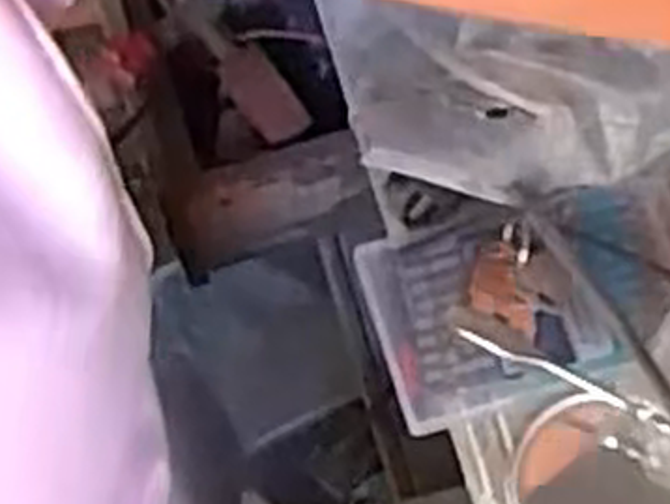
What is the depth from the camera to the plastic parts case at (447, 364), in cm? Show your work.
Edges: (380, 349), (586, 287)
True size across the line of sight ≈ 7.2 cm
Apparent size = √((586 - 380)² + (349 - 287)²) = 215 px
Focal length ≈ 1430 px
Distance = focal length × true size / apparent size = 1430 × 7.2 / 215 = 47.9 cm
